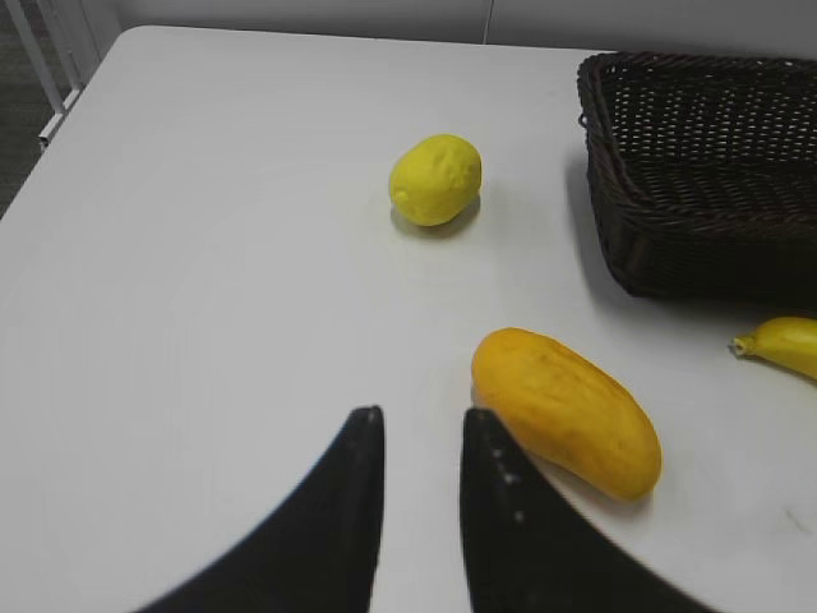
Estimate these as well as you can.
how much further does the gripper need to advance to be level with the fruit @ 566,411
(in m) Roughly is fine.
0.19 m

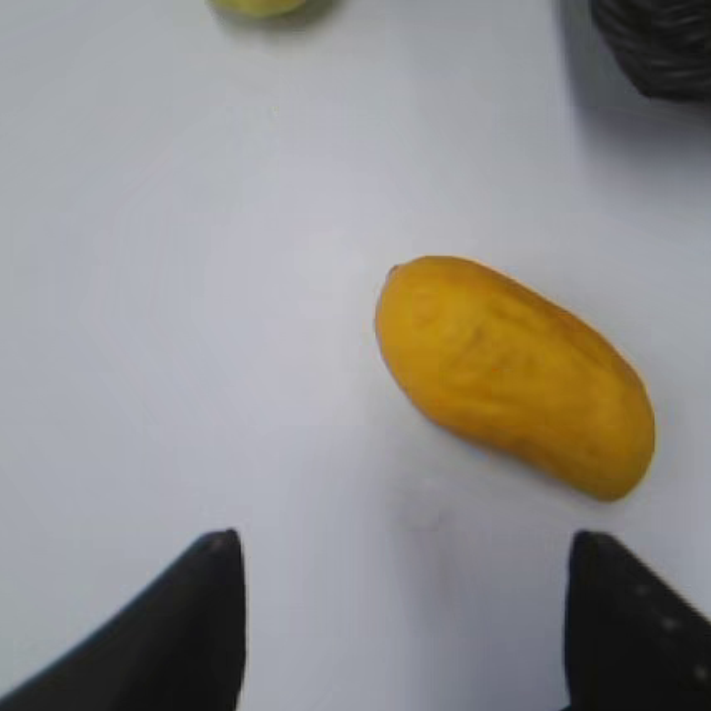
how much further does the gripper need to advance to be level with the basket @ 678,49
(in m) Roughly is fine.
0.16 m

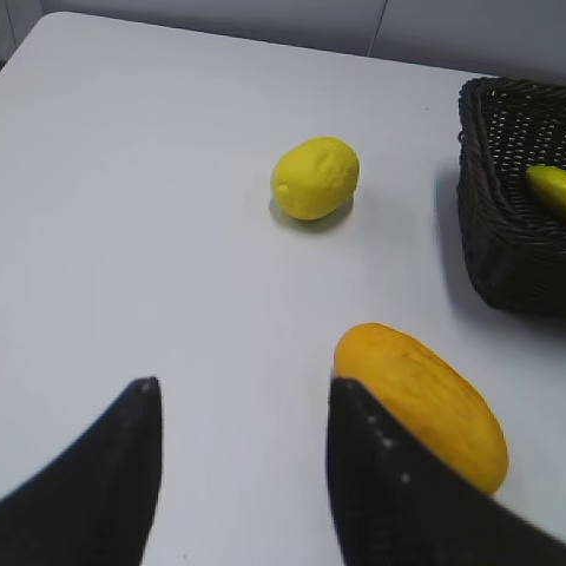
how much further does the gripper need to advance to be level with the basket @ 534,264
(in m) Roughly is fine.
0.25 m

